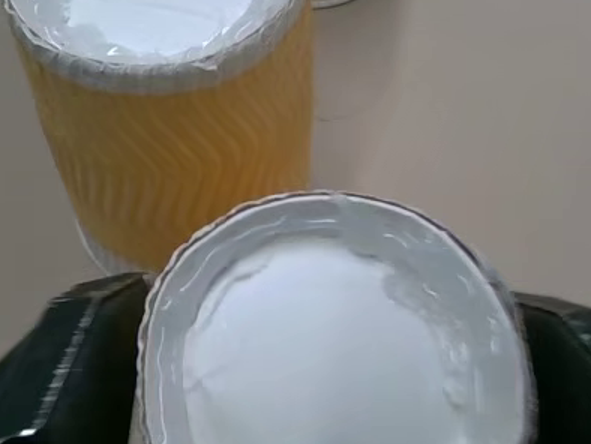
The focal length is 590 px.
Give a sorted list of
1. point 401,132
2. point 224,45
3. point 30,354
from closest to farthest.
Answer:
point 30,354 < point 224,45 < point 401,132

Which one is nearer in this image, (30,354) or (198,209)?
(30,354)

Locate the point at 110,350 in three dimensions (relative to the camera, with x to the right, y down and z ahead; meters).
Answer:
(-0.024, 0.017, 0.076)

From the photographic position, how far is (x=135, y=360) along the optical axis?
0.087m

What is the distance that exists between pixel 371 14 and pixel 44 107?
135 mm

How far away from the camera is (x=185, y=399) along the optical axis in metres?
0.075

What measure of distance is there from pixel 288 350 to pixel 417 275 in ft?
0.067

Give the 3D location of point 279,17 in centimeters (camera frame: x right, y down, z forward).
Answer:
(-0.3, -3.4, 10.0)

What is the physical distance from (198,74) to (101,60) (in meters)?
0.015

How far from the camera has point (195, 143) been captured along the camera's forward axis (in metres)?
0.105

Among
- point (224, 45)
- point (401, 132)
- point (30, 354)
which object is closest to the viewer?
point (30, 354)

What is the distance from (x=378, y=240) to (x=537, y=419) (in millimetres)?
32

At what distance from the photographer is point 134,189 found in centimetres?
11.4

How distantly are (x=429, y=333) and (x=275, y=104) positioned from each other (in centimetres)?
5.2

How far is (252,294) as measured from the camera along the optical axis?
8.2 centimetres

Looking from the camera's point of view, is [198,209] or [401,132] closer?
[198,209]

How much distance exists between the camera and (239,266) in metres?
0.084

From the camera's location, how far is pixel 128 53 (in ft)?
0.310

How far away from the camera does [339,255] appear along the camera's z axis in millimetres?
85

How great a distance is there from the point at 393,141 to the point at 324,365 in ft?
0.399

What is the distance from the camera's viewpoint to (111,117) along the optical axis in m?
0.100

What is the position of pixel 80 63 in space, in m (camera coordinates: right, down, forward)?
(-0.034, -0.025, 0.094)
